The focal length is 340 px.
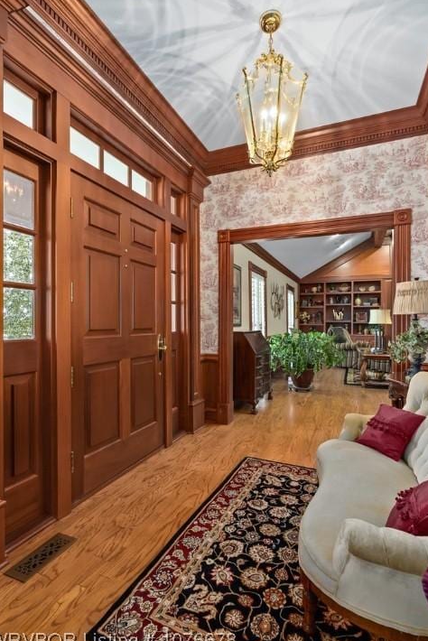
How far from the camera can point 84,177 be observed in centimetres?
238

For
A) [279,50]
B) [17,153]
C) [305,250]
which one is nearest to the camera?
[17,153]

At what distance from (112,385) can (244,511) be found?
1.30 metres

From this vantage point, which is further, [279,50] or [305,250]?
[305,250]

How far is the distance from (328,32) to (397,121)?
1.36m

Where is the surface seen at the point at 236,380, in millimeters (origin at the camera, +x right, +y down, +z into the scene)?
(306, 825, 4749)

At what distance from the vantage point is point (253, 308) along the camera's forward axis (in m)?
6.73

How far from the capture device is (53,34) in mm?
2029

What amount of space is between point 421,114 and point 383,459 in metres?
3.06

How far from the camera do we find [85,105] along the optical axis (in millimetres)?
2355

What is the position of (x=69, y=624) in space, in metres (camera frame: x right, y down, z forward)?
(-0.59, 1.24, 1.43)

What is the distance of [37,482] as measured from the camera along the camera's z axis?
2107 mm

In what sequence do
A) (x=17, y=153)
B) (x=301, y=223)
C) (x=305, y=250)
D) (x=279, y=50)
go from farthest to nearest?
1. (x=305, y=250)
2. (x=301, y=223)
3. (x=279, y=50)
4. (x=17, y=153)

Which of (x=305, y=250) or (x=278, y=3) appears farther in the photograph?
(x=305, y=250)

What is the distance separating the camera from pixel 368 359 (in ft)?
21.4

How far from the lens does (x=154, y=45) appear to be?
235cm

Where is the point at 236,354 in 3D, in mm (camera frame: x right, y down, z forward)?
(311, 471, 4824)

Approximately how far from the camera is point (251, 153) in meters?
2.20

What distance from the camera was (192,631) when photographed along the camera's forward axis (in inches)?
54.8

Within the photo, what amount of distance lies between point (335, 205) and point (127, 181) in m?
2.11

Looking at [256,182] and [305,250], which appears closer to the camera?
[256,182]

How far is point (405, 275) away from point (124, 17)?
3022mm

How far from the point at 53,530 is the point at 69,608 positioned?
638 millimetres
